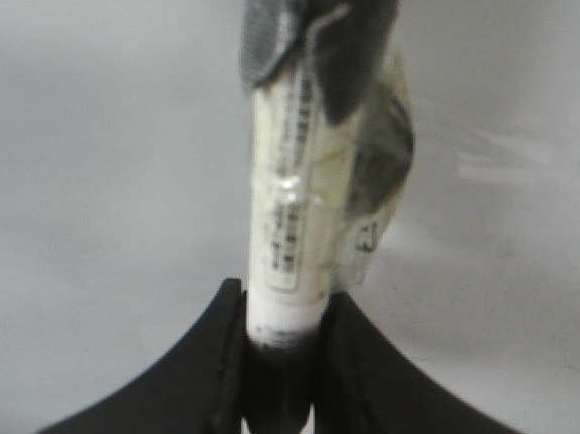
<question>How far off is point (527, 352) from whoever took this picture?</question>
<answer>From the lens, point (527, 352) is about 147 mm away.</answer>
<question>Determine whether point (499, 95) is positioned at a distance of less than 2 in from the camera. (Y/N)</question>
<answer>N</answer>
